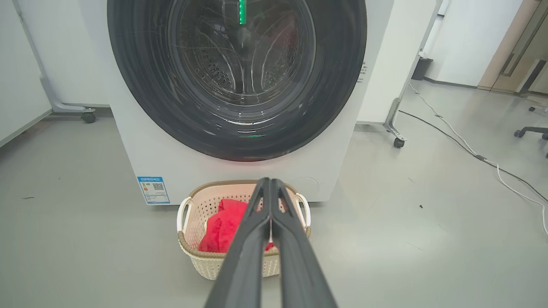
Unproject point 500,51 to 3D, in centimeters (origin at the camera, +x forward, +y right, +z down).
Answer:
(257.0, 295.3, -128.9)

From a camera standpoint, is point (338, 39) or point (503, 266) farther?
point (503, 266)

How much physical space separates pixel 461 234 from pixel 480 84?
3.377 metres

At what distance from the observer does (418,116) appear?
1557 mm

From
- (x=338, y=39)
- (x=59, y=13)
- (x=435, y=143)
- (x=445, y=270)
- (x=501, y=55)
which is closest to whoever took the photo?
(x=338, y=39)

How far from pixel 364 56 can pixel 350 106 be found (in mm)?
122

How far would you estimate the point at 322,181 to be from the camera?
615mm

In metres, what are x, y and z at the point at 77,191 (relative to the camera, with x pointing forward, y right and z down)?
(0.637, -0.613, 0.130)

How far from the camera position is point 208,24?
0.402m

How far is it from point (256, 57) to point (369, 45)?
23.1 cm

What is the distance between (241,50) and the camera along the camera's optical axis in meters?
0.439

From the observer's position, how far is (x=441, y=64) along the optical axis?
2666 millimetres

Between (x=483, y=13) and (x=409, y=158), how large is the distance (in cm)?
277.7

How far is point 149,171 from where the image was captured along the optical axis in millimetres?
530

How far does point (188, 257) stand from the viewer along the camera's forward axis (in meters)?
0.496

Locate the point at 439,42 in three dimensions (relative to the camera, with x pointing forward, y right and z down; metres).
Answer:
(2.590, 2.095, -1.368)

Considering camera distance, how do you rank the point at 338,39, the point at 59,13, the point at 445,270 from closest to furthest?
the point at 338,39
the point at 445,270
the point at 59,13

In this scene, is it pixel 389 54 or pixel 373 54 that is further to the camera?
pixel 389 54

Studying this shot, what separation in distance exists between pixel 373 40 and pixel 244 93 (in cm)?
28.8

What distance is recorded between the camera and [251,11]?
39.7cm

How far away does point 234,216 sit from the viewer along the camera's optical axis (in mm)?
455

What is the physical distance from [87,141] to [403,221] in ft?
4.141

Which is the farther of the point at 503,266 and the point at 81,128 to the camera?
the point at 81,128
